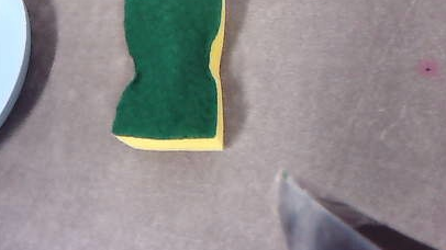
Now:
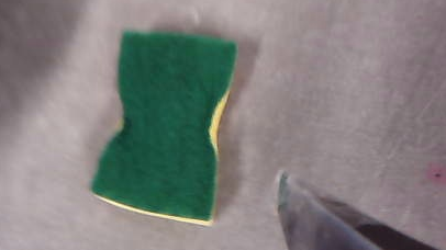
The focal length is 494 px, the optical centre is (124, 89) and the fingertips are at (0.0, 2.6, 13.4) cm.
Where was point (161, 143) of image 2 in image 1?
[166, 80]
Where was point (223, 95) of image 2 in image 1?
[217, 34]
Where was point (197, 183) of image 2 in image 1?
[199, 106]
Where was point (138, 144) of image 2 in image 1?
[147, 85]
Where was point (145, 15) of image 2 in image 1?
out of view
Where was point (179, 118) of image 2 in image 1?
[179, 57]
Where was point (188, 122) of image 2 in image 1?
[187, 59]
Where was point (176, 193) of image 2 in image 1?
[182, 118]
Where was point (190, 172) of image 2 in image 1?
[193, 99]
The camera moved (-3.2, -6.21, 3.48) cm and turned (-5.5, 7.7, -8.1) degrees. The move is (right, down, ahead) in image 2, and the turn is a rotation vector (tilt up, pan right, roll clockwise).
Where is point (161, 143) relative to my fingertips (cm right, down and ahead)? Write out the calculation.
In image 1: (166, 80)
Lens distortion: small
Without the rotation = (166, 80) rotated by (5.5, -7.7, 8.1) degrees = (104, 34)
Shift in y = 34 - 143 = -109 px
Pixels from centre = 34 - 89 = -55 px
Depth = (focal length · move down - pixels from centre · move ahead) / shift = (494 · (-6.21) - (-55) · 3.48) / (-109) = (-3067.74 - (-191.4)) / (-109) = -2876.34 / (-109) = 26.4 cm
Right of the camera = (x - centre x) · depth / focal length = (161 - 124) · 26.4 / 494 = 2.0 cm
Down from the camera = (y - centre y) · depth / focal length = (143 - 89) · 26.4 / 494 = 2.9 cm
From the fingertips = (right, down, depth) - fingertips = (2.0, 2.9, 26.4) - (0.0, 2.6, 13.4) = (2.0, 0.3, 13.0) cm
Would the fingertips close on that exact spot? no
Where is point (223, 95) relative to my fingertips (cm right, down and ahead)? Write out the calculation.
In image 1: (217, 34)
Lens distortion: small
Without the rotation = (217, 34) rotated by (5.5, -7.7, 8.1) degrees = (161, -4)
Shift in y = -4 - 95 = -99 px
Pixels from centre = -4 - 89 = -93 px
Depth = (focal length · move down - pixels from centre · move ahead) / shift = (494 · (-6.21) - (-93) · 3.48) / (-99) = (-3067.74 - (-323.64)) / (-99) = -2744.1 / (-99) = 27.7 cm
Right of the camera = (x - centre x) · depth / focal length = (223 - 124) · 27.7 / 494 = 5.6 cm
Down from the camera = (y - centre y) · depth / focal length = (95 - 89) · 27.7 / 494 = 0.3 cm
From the fingertips = (right, down, depth) - fingertips = (5.6, 0.3, 27.7) - (0.0, 2.6, 13.4) = (5.6, -2.3, 14.3) cm
Would the fingertips close on that exact spot? no
